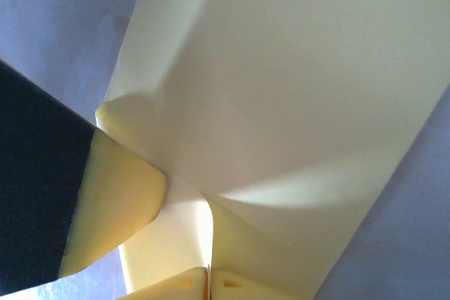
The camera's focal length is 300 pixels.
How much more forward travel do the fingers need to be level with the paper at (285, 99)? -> Approximately 14mm.
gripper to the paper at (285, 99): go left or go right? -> Right for the paper at (285, 99).
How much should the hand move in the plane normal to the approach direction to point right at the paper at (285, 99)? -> Move the gripper 21mm right and 55mm up.
